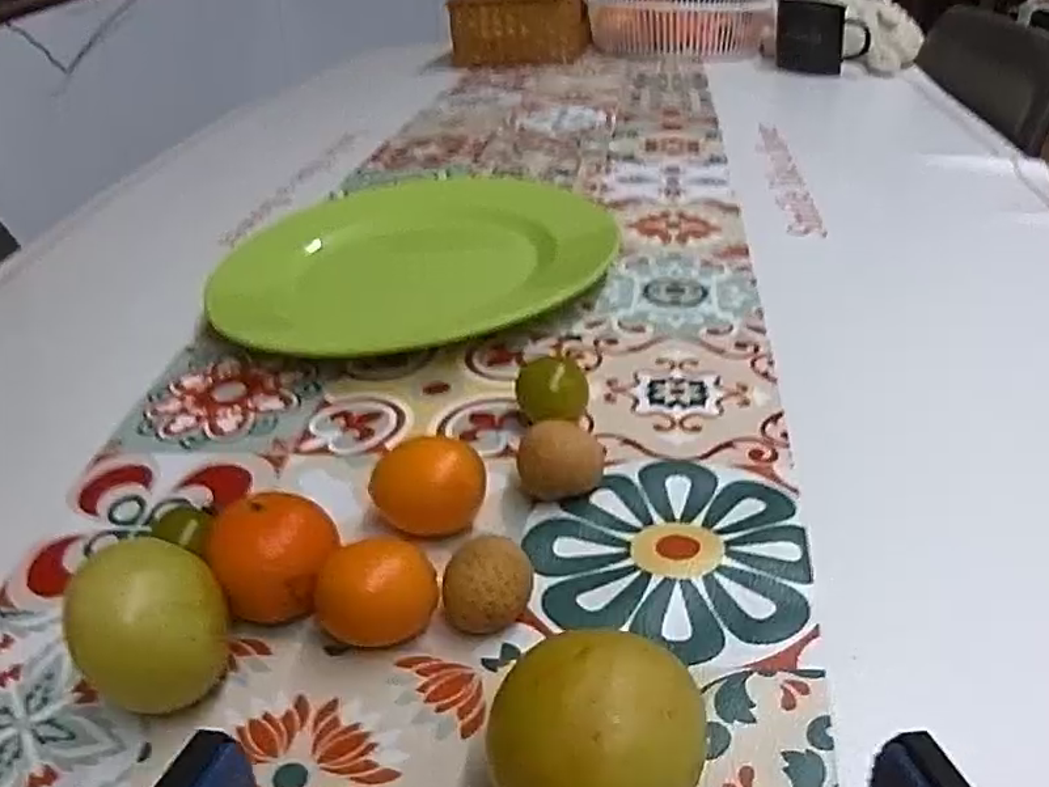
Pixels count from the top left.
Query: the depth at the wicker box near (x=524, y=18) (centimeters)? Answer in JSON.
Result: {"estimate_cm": 87.5}
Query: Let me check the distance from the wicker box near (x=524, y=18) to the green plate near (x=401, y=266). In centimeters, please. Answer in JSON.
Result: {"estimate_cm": 65.5}
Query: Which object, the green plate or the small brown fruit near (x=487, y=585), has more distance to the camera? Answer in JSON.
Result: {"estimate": "green plate"}
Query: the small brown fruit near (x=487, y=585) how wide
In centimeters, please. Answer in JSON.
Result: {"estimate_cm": 2.5}
